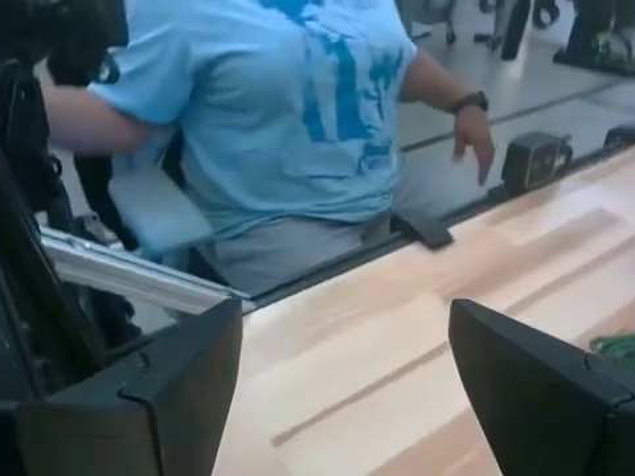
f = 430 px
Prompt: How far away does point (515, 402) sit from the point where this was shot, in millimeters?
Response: 80

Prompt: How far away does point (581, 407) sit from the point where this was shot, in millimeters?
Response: 64

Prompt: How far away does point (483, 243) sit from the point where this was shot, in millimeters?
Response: 378

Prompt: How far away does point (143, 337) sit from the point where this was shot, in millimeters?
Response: 300

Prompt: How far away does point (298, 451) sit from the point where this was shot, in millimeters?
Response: 236

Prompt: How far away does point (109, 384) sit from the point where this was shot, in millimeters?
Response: 62

